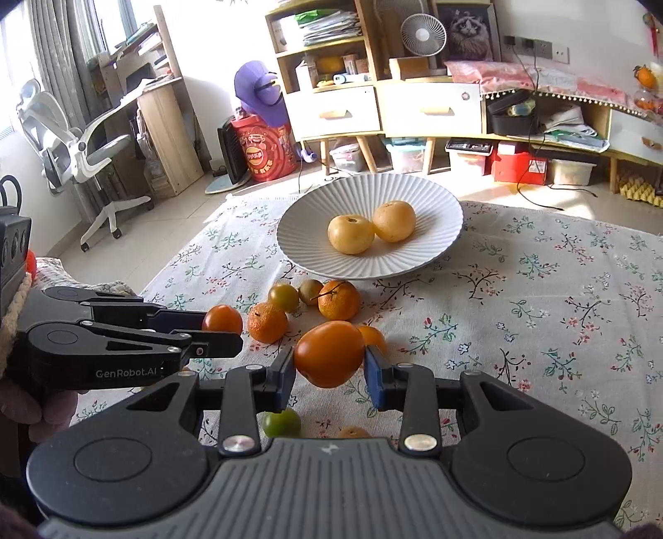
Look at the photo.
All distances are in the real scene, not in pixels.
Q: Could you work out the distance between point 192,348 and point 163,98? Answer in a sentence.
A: From point 192,348 to point 163,98 it is 1865 mm.
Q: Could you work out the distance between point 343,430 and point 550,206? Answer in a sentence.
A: From point 343,430 to point 550,206 it is 1062 mm.
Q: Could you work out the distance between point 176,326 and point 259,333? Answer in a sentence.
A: From point 176,326 to point 259,333 it is 78 mm.
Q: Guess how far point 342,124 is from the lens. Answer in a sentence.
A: The camera sees point 342,124 at a depth of 1076 mm.
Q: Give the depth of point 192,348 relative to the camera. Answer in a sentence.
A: The estimated depth of point 192,348 from the camera is 150 mm.
